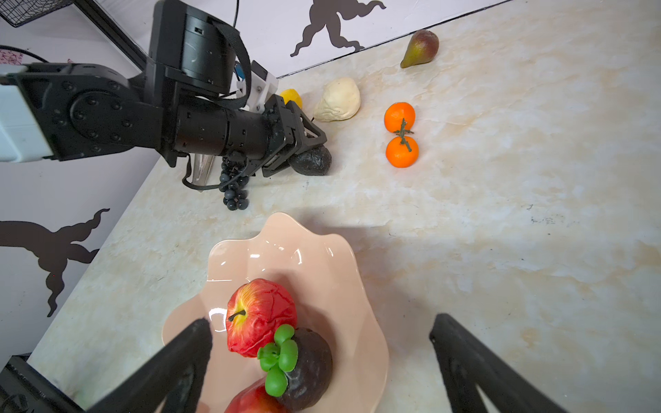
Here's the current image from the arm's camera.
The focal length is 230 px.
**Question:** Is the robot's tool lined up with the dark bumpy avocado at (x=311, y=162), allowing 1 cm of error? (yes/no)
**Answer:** no

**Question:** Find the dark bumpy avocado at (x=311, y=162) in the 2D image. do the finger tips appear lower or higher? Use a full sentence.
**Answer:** The finger tips are lower in the 2D image.

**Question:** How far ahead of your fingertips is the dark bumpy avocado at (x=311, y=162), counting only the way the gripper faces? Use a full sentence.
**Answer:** The dark bumpy avocado at (x=311, y=162) lies ahead of the gripper tips, along the gripper axis, by 26.9 cm.

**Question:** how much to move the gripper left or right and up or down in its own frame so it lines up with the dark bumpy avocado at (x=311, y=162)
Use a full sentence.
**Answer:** The sideways and vertical offset from the gripper's axis to the dark bumpy avocado at (x=311, y=162) is 1.1 cm to the left and 2.7 cm down.

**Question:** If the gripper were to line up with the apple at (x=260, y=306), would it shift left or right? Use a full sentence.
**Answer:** To center on the apple at (x=260, y=306), the arm must translate left.

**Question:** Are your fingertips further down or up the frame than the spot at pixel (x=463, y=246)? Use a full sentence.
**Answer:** In the frame, the fingertips appear further down.

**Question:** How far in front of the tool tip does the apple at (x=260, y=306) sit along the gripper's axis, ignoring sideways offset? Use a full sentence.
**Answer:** For the fingertips to be even with the apple at (x=260, y=306), the arm must advance 9.6 cm.

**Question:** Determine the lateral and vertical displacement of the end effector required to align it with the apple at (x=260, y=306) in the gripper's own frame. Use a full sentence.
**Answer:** The sideways and vertical offset from the gripper's axis to the apple at (x=260, y=306) is 5.7 cm to the left and 10.5 cm down.

